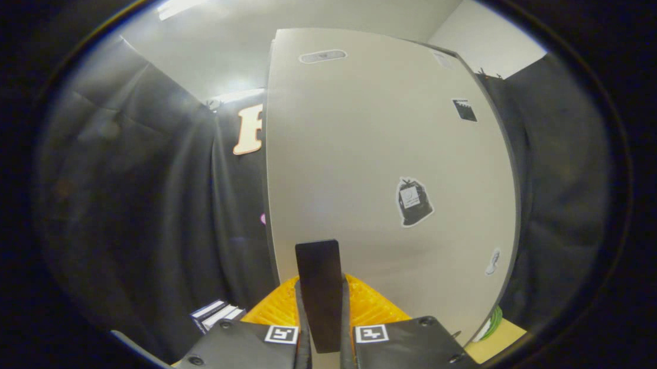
- Of the two, the small black-and-white striped box at 217,314 and the surface at 214,118, which one is farther back?
= surface at 214,118
- is the surface at 218,190 nearer to camera compared to the surface at 363,303
Write 1 for yes and 0 for no.
= 0
- need distance the small black-and-white striped box at 217,314 to the surface at 214,118
Use cm. Leave out the unit.
= 112.5
- Along the viewing direction, how far away is the surface at 352,304 in cm? Leave out the unit.
= 9.3
- Identify the one closer to the camera: the surface at 215,289 or the surface at 197,147.
= surface at 215,289
- Guess how far the surface at 176,212 is from the lens. Use cm. Leave out the unit.
= 56.7
